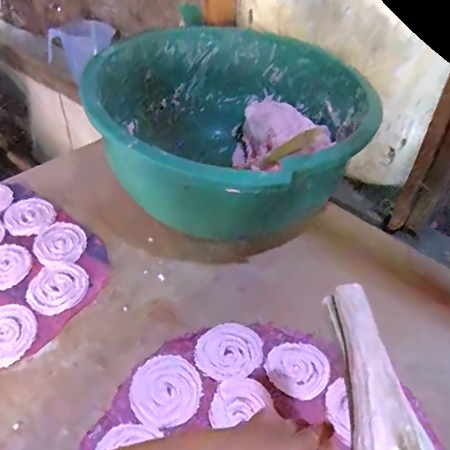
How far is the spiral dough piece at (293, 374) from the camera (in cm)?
52.6
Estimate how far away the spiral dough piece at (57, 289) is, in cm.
58.6
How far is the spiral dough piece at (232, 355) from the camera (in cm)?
53.6
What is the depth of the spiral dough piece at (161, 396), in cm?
49.5
